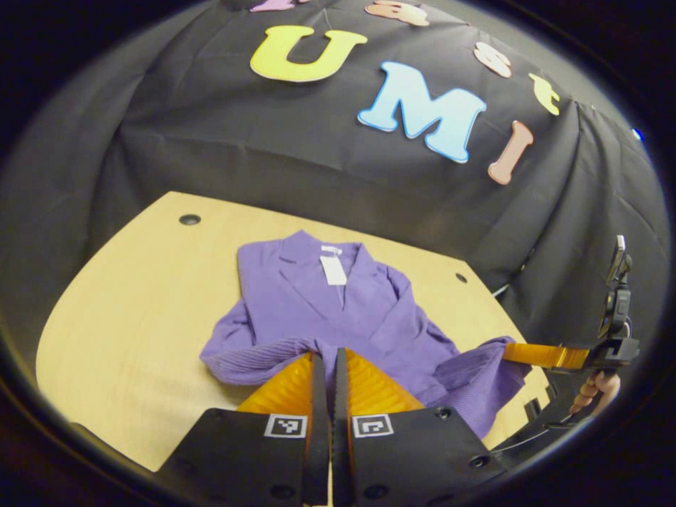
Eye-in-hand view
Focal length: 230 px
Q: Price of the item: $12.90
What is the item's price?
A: The item's price is $12.90.
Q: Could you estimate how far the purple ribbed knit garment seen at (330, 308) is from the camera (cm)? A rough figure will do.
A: about 44 centimeters
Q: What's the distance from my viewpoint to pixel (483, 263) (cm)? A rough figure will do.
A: about 94 centimeters
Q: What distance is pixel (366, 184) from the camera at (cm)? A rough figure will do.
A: about 73 centimeters
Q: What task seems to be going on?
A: A purple garment seems to be getting folded with two grippers.
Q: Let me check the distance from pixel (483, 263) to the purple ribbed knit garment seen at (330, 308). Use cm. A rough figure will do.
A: about 87 centimeters
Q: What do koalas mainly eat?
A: Eucalyptus leaves
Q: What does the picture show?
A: Two grippers hold a purple garment on a light wooden table, in front of a black cloth backdrop with colourful letters.
